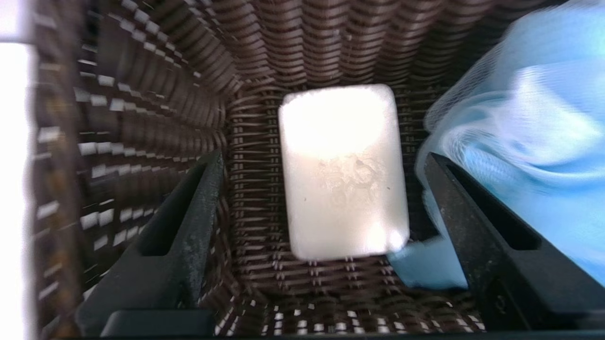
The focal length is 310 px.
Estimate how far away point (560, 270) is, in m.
0.07
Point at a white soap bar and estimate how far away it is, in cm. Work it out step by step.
Location: (341, 173)
Opposite edges: (335, 87), (351, 257)
Size in the image = √((351 - 335)² + (257 - 87)²) = 171 px
True size ≈ 10.3 cm
Distance from the camera = focal length × true size / size in the image = 310 × 10.3 / 171 = 18.7 cm
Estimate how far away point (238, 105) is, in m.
0.19
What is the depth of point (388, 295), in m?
0.18
